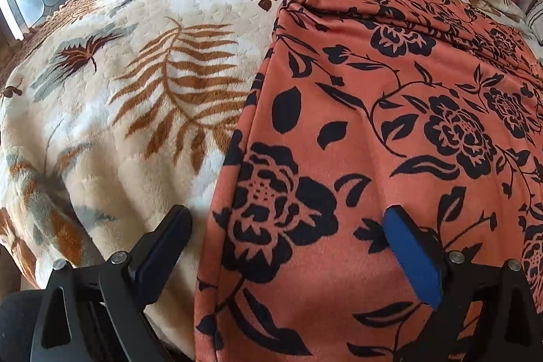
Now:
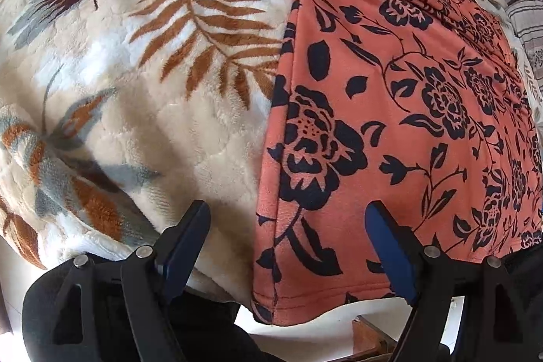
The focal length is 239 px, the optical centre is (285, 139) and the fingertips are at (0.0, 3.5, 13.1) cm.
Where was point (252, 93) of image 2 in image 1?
[207, 154]
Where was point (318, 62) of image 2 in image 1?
[285, 112]
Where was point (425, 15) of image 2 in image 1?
[428, 39]
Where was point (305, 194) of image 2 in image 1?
[249, 266]
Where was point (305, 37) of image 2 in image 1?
[272, 87]
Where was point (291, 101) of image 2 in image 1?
[244, 161]
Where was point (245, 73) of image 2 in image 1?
[204, 133]
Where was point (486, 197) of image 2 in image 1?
[526, 243]
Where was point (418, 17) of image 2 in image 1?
[418, 42]
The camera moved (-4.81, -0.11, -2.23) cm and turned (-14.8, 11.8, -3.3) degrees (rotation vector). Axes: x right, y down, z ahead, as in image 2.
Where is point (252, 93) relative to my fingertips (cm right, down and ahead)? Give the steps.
Match in image 1: (207, 154)
Lens distortion: small
Without the rotation = (207, 154) rotated by (14.8, -11.8, 3.3) degrees = (146, 83)
Disparity in x = 146 - 252 = -106 px
Pixels from centre = 146 - 285 = -139 px
Depth = (focal length · move right - pixels from centre · move ahead) / disparity = (239 · (-4.81) - (-139) · (-2.23)) / (-106) = (-1149.59 - 309.97) / (-106) = -1459.56 / (-106) = 13.8 cm
Right of the camera = (x - centre x) · depth / focal length = (252 - 285) · 13.8 / 239 = -1.9 cm
Down from the camera = (y - centre y) · depth / focal length = (93 - 139) · 13.8 / 239 = -2.7 cm
Offset = (right, down, depth) - fingertips = (-1.9, -2.7, 13.8) - (0.0, 3.5, 13.1) = (-1.9, -6.2, 0.7) cm
Between the fingers? no
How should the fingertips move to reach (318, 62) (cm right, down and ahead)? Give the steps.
Match in image 1: (285, 112)
Lens distortion: small
Without the rotation = (285, 112) rotated by (14.8, -11.8, 3.3) degrees = (237, 43)
Disparity in x = 237 - 318 = -81 px
Pixels from centre = 237 - 285 = -48 px
Depth = (focal length · move right - pixels from centre · move ahead) / disparity = (239 · (-4.81) - (-48) · (-2.23)) / (-81) = (-1149.59 - 107.04) / (-81) = -1256.63 / (-81) = 15.5 cm
Right of the camera ≈ 2.2 cm
Down from the camera ≈ -5.3 cm
Offset = (right, down, depth) - fingertips = (2.2, -5.3, 15.5) - (0.0, 3.5, 13.1) = (2.2, -8.8, 2.4) cm
Between the fingers? no
